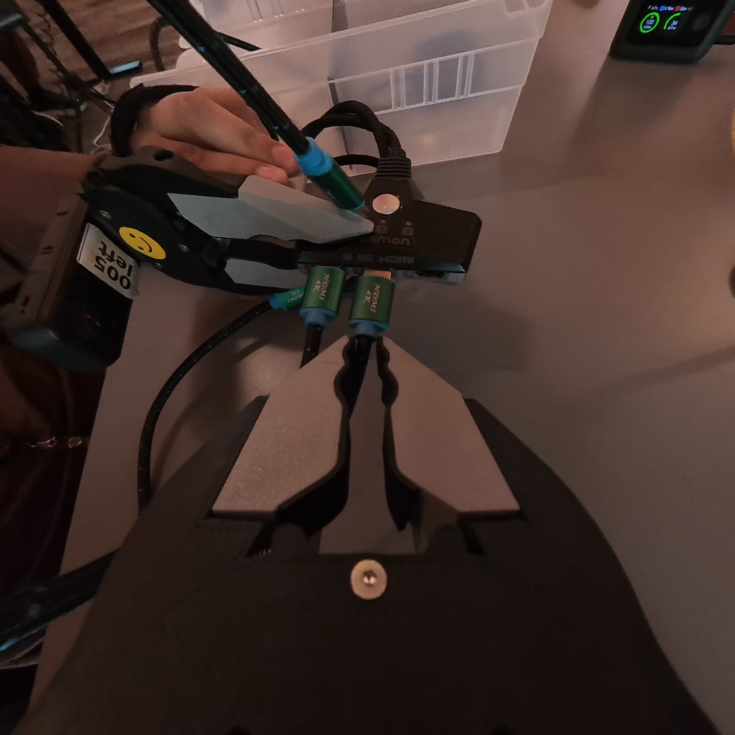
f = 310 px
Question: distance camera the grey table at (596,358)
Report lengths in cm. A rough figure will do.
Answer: 19 centimeters

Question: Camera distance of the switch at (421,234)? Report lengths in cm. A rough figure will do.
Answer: 16 centimeters

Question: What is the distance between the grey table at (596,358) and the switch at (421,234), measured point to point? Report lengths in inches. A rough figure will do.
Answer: 5 inches

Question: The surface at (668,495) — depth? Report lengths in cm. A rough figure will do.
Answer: 16 centimeters

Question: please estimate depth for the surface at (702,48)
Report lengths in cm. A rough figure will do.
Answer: 26 centimeters

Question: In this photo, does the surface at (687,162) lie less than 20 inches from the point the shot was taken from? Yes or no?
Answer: Yes

